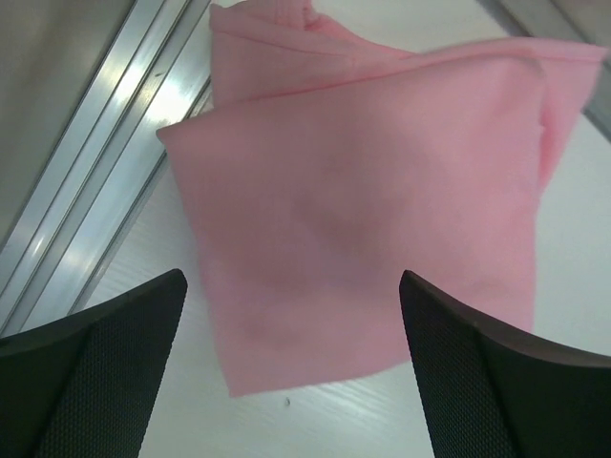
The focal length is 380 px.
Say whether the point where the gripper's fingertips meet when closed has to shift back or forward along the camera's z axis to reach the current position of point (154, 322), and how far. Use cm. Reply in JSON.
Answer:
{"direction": "back", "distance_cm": 3.2}

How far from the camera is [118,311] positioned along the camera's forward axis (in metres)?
0.097

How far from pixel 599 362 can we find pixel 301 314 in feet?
0.550

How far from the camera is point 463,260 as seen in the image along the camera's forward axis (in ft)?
0.742

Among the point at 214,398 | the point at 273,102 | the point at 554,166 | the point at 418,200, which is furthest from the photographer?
the point at 214,398

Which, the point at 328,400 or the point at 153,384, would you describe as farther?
the point at 328,400

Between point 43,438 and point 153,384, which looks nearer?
point 43,438

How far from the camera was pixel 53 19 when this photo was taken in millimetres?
177

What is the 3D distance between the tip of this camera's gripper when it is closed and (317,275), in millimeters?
69

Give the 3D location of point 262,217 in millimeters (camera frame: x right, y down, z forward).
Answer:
(-23, -8, 200)

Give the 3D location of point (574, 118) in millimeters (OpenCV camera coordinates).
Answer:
(164, -69, 226)

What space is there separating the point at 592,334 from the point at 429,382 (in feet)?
0.954

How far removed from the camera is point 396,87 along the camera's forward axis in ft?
0.634

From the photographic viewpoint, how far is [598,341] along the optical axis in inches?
12.47

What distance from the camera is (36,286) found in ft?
0.729

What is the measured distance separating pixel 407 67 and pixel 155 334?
0.175 metres

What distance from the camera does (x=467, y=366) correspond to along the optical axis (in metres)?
0.085

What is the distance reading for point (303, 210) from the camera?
0.666ft

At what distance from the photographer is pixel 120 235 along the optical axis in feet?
0.721

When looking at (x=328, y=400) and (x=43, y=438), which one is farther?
(x=328, y=400)

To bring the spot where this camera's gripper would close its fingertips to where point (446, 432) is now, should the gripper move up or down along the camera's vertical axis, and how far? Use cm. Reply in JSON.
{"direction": "down", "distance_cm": 3.6}

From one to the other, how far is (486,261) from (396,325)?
6.8 centimetres

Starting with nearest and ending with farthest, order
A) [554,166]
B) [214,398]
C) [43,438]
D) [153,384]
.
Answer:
[43,438] < [153,384] < [554,166] < [214,398]

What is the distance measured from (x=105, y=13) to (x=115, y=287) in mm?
150

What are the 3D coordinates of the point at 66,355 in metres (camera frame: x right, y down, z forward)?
(-0.048, 0.025, 0.075)

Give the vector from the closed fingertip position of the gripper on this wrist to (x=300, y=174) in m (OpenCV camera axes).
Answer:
(0.003, -0.047, 0.048)

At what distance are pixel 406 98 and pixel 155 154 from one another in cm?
14.0
